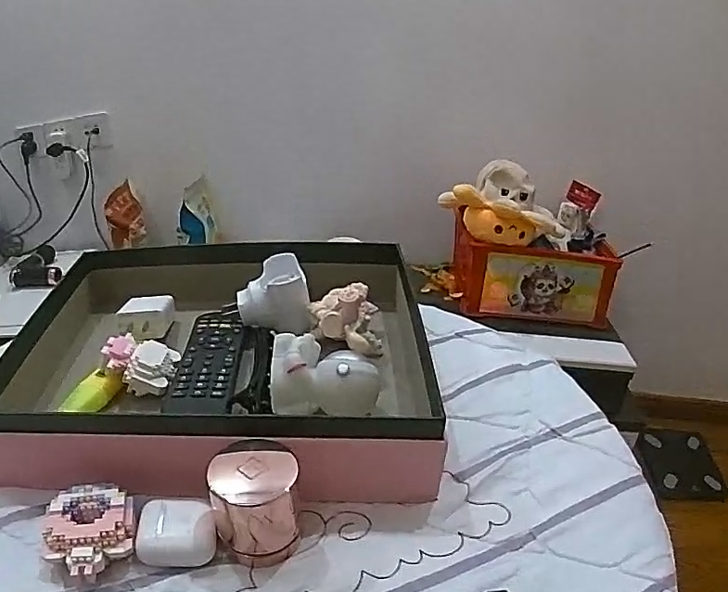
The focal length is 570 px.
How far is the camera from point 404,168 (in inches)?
49.85

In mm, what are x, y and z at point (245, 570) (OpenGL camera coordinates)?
(-57, -138, -261)

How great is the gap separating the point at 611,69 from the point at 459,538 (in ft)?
3.961

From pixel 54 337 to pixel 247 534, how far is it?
253 mm

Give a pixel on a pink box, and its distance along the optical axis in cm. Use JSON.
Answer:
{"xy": [205, 392], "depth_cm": 35.5}

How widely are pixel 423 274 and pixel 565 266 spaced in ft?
1.118

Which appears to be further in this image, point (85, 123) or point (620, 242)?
point (620, 242)

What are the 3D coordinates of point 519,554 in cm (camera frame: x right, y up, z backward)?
(9.0, -13.2, -28.0)

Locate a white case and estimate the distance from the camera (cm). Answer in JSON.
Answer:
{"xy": [175, 534], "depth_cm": 25.9}

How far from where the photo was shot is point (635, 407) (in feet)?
3.677

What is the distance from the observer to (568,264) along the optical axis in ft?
3.613

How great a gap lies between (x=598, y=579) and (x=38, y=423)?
325mm

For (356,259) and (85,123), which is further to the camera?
(85,123)

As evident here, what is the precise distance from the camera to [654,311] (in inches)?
55.82

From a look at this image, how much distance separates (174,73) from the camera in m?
1.152

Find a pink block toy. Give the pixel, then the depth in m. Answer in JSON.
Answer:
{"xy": [87, 525], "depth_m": 0.250}

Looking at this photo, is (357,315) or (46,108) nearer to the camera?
(357,315)

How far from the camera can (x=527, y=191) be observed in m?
1.048

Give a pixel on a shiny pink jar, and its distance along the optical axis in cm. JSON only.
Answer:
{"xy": [252, 501], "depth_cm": 24.7}

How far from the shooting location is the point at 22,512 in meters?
0.274

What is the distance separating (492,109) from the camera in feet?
3.958
